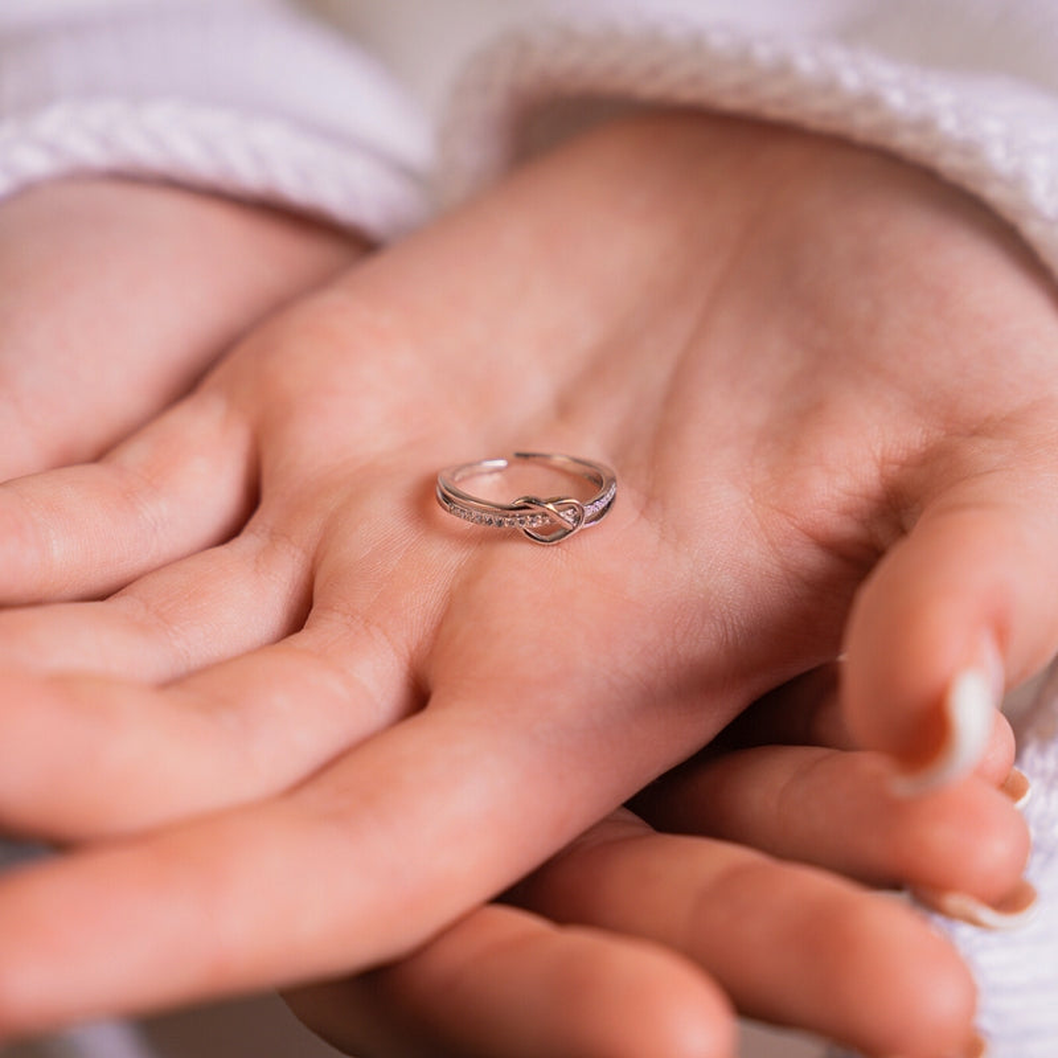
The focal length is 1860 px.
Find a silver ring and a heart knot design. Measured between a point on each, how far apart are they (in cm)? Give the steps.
Silver ring: pixel (530, 507), depth ≈ 20.9 cm
Heart knot design: pixel (556, 515), depth ≈ 20.4 cm
Difference across the image ≈ 0.3 cm
Depth difference = 20.9 − 20.4 = 0.5 cm
Straight-line distance = √(difference across the image² + depth difference²) = √(0.3² + 0.5²) = 0.6 cm
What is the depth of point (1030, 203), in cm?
21.8
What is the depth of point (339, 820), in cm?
16.5
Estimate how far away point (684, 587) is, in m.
0.194
